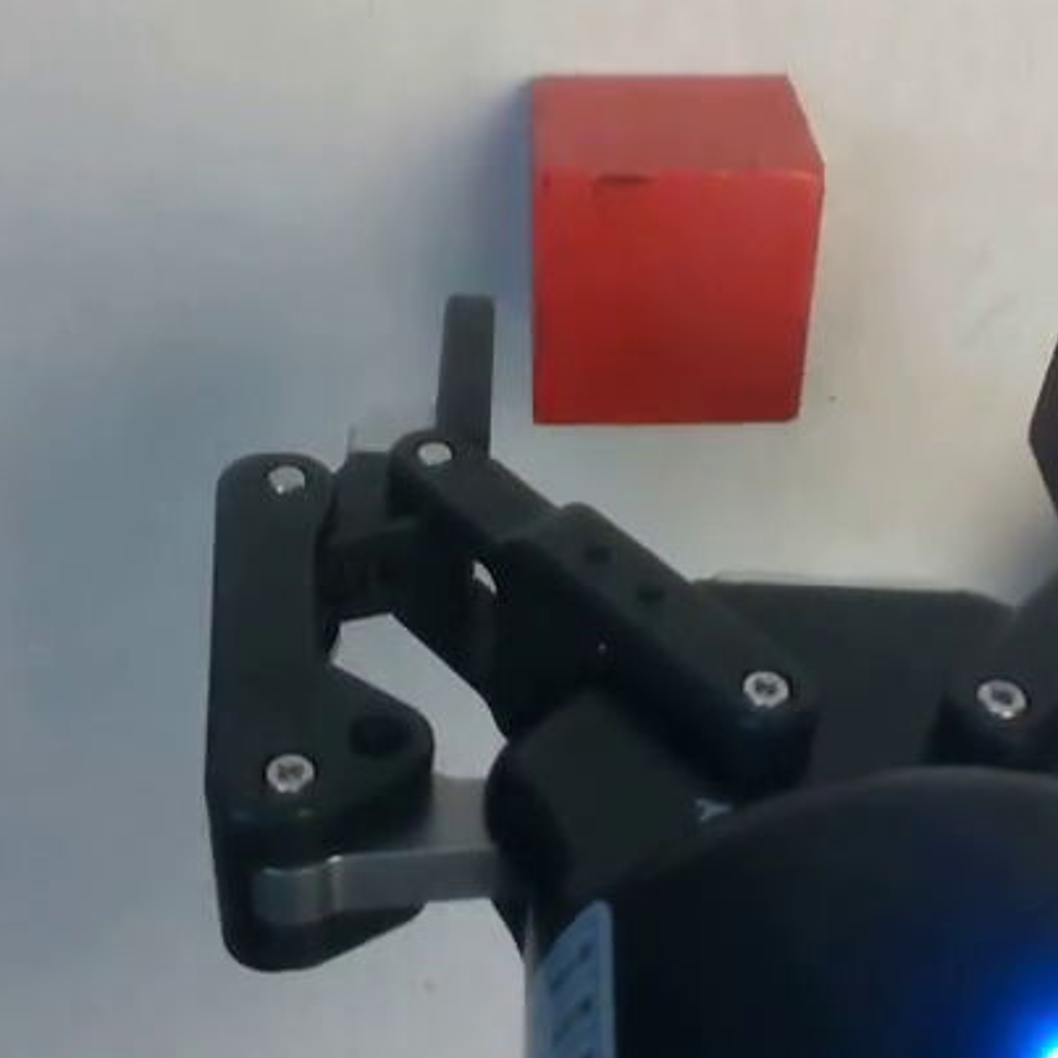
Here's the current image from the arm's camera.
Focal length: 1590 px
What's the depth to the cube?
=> Roughly 27.7 cm.
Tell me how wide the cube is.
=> Looks like 4.9 cm.
